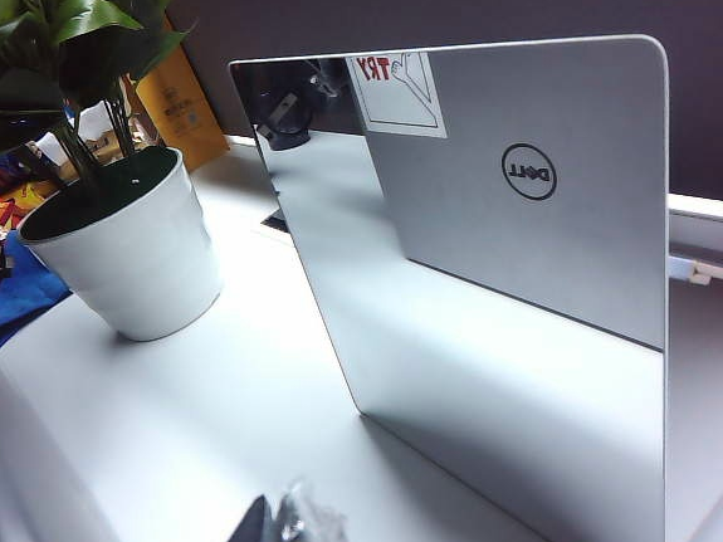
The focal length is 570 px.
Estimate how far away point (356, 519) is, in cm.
32.0
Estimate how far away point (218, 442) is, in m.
0.406
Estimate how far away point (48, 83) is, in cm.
36.9
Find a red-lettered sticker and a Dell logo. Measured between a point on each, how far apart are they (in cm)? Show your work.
Red-lettered sticker: pixel (399, 91), depth ≈ 18.6 cm
Dell logo: pixel (528, 172), depth ≈ 16.2 cm
Difference in the image plane ≈ 4.6 cm
Depth difference = 18.6 − 16.2 = 2.4 cm
Distance = √(difference in the image plane² + depth difference²) = √(4.6² + 2.4²) = 5.2 cm
